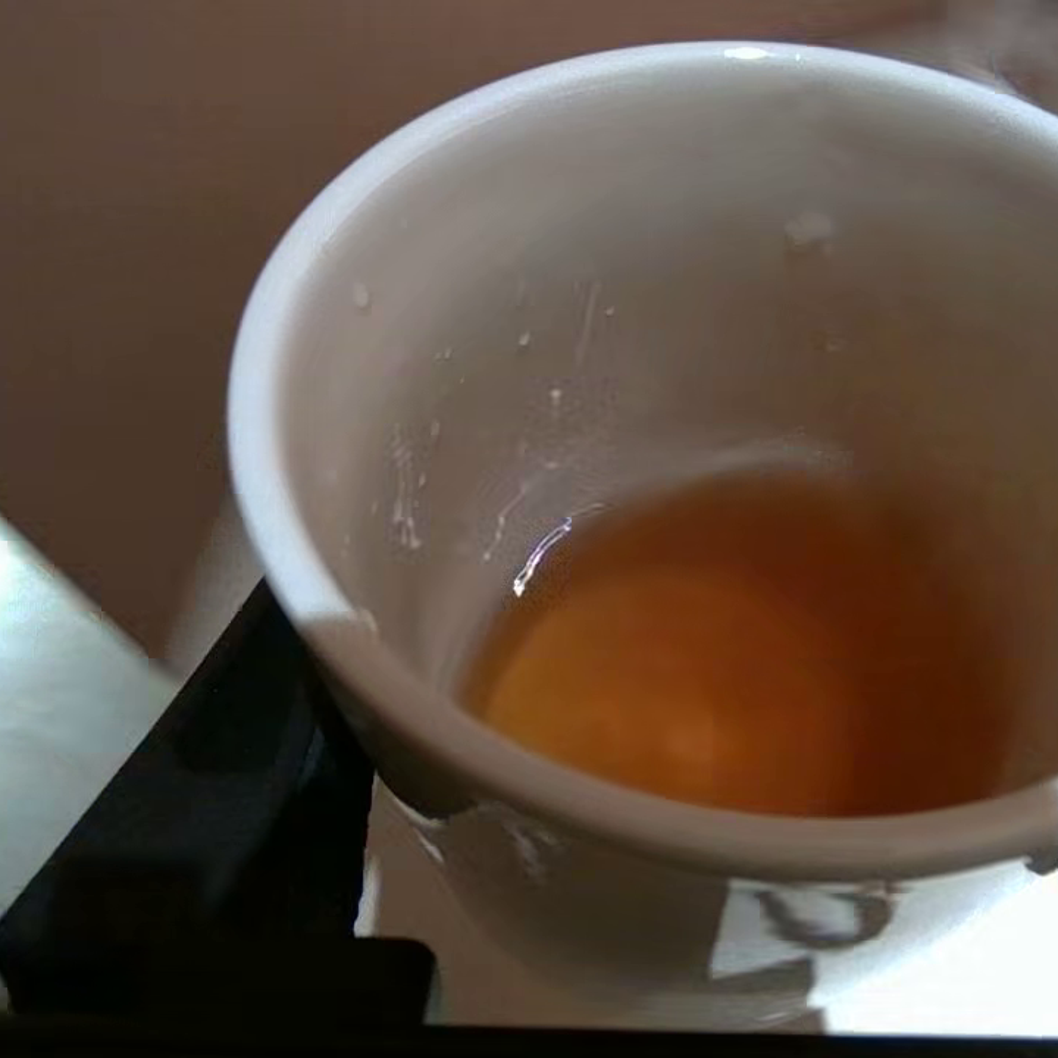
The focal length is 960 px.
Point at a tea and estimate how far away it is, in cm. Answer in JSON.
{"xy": [791, 619], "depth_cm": 14.3}
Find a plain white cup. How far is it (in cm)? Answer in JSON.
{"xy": [700, 259], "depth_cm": 11.8}
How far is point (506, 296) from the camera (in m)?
0.11
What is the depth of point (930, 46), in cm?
41.9
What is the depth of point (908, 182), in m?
0.11
